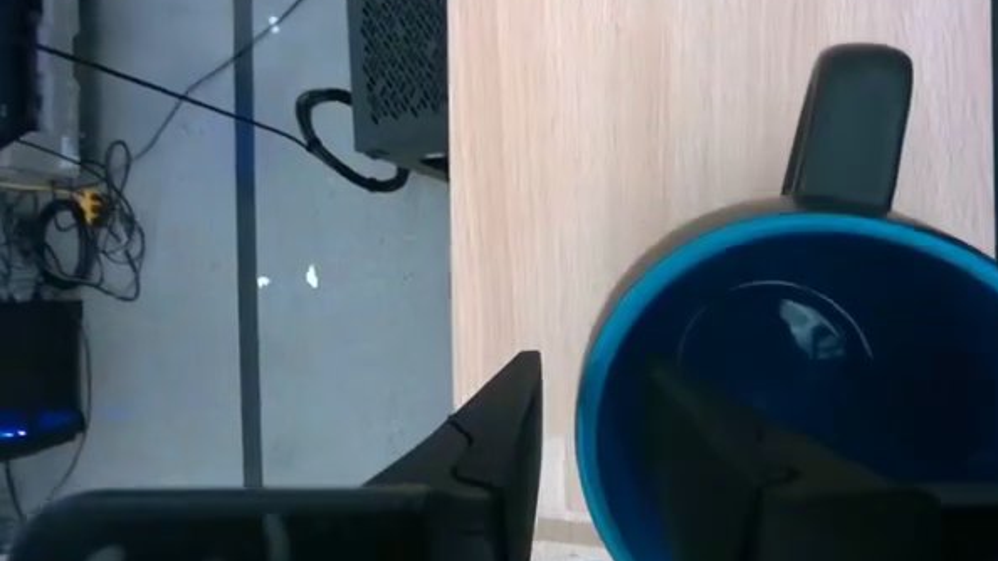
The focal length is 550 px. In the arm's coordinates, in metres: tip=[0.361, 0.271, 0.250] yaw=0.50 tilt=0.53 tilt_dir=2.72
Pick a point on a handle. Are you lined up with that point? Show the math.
Handle: pixel (852, 120)
Where the gripper would land: (592, 379)
Error right in the picture ≈ 0.050 m
Error up in the picture ≈ 0.050 m
Picture right, in the arm's axes = (cos(yaw), sin(yaw)) = (cos(0.50), sin(0.50)) = (0.878, 0.479)
Picture up, in the arm's axes = (-sin(yaw), cos(yaw)) = (-0.479, 0.878)
Move = error right × picture right + error up × picture up = 0.050 × (0.878, 0.479) + 0.050 × (-0.479, 0.878) = (0.020, 0.068) m
Target = tip + move = (0.361, 0.271) + (0.020, 0.068) = (0.381, 0.339) m
Length of the move = √(0.020² + 0.068²) = 0.071 m
Lined up (within 0.02 m)? 0.071 ≥ 0.02, so no
